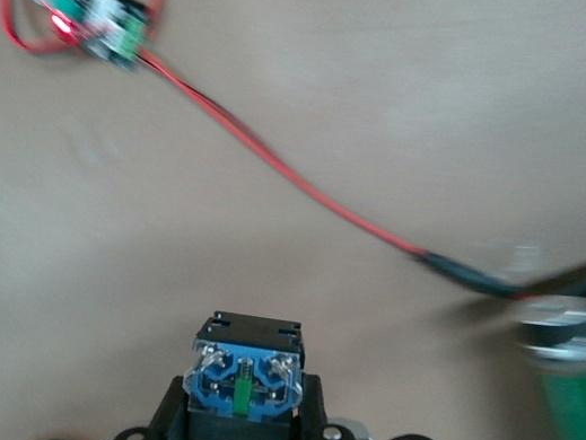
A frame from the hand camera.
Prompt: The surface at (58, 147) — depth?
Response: 0.248 m

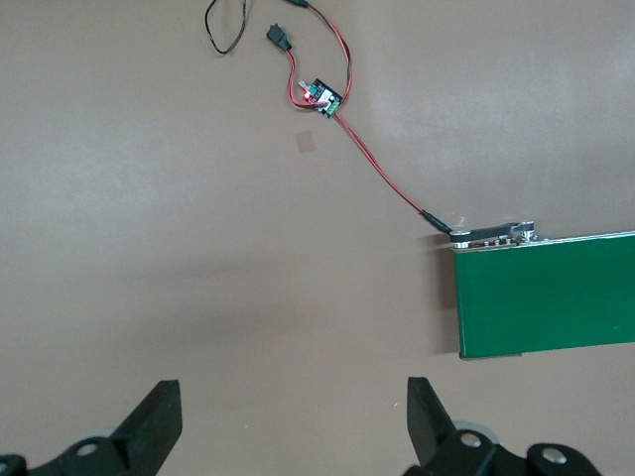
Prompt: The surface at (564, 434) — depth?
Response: 0.610 m

